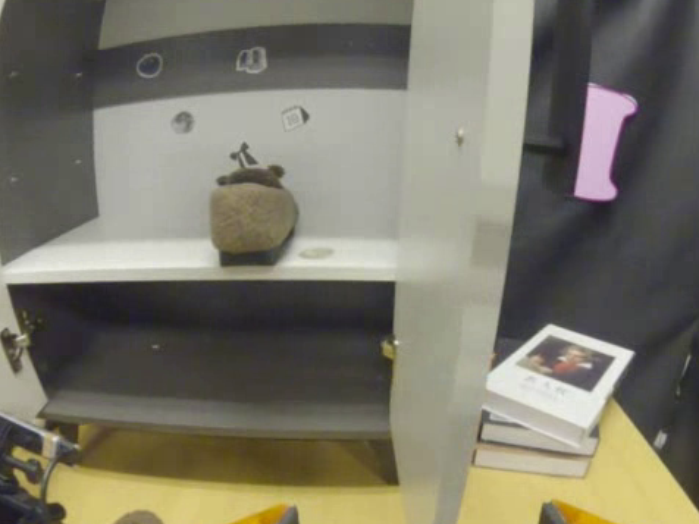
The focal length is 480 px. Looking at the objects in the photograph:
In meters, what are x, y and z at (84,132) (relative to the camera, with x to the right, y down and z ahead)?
(-0.423, -0.247, 0.632)

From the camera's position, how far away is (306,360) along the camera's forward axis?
63.0 centimetres

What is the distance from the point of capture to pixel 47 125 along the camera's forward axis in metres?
0.524

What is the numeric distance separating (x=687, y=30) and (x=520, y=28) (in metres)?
1.082

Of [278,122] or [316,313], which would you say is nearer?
[278,122]

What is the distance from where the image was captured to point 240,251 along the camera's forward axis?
1.395ft

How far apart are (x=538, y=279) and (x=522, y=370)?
38.1 cm

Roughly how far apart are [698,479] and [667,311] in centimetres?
52.0

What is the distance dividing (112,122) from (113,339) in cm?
39.5

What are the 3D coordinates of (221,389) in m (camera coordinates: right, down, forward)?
(-0.167, 0.177, 0.560)

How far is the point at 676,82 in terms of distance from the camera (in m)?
0.803

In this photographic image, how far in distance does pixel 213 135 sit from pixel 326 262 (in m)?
0.361

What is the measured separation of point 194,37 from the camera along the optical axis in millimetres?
622

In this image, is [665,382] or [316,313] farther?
[665,382]

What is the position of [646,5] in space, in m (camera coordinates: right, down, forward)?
(0.643, -0.732, 0.772)

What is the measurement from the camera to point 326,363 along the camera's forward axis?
2.050ft

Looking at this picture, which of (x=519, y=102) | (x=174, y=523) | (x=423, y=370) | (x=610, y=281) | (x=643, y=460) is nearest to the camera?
(x=519, y=102)

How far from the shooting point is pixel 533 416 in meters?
0.569

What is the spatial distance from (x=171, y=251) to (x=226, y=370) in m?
0.209

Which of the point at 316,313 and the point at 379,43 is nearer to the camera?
the point at 379,43

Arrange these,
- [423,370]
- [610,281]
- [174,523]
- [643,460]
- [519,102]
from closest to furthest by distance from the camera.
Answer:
1. [519,102]
2. [423,370]
3. [174,523]
4. [643,460]
5. [610,281]

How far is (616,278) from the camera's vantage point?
941 mm

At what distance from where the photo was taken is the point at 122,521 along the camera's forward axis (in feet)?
1.317
